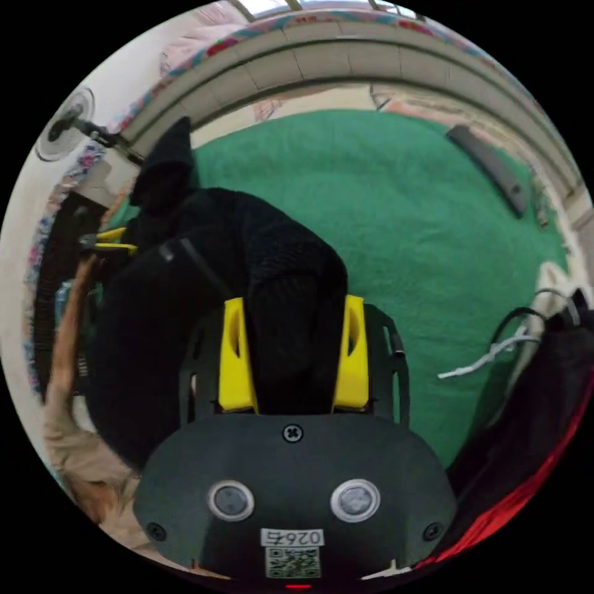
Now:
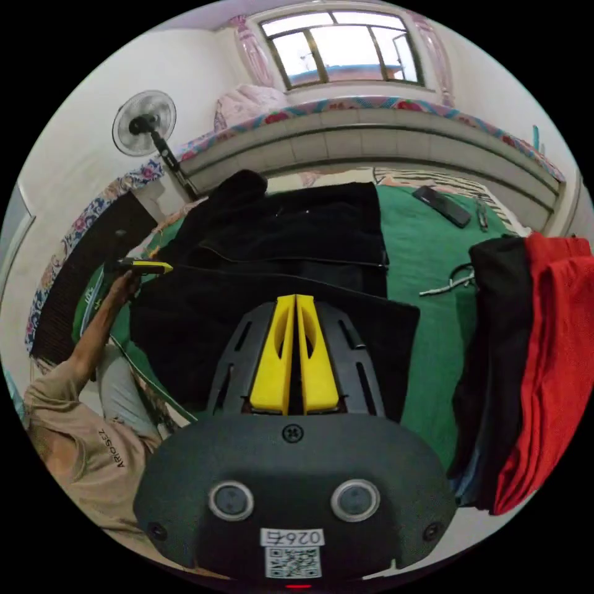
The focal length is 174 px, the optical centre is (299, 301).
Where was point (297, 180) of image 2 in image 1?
[249, 114]
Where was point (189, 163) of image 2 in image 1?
[130, 129]
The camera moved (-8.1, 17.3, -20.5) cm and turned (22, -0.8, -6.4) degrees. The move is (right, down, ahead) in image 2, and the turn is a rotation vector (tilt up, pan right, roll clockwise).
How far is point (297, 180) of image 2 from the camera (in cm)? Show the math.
Match in image 1: (249, 114)
Lens distortion: too large to triangulate
Estimated depth ≈ 80.9 cm
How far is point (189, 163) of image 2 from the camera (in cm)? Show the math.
Match in image 1: (130, 129)
Lens distortion: too large to triangulate
Estimated depth ≈ 127.5 cm
